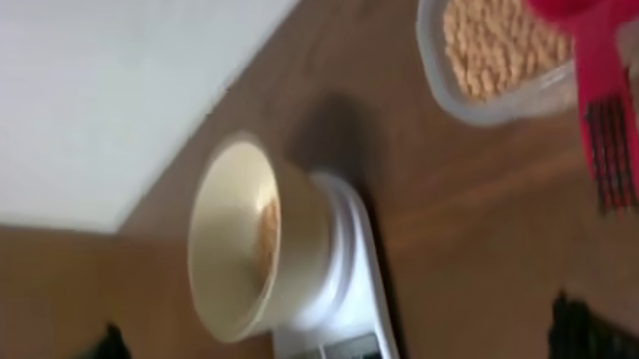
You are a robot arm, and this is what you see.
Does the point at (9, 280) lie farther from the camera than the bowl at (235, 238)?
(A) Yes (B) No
A
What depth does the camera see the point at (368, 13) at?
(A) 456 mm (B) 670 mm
A
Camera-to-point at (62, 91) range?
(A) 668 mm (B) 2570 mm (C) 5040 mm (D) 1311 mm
A
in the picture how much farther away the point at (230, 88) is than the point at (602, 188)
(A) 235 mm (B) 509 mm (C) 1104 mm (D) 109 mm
B
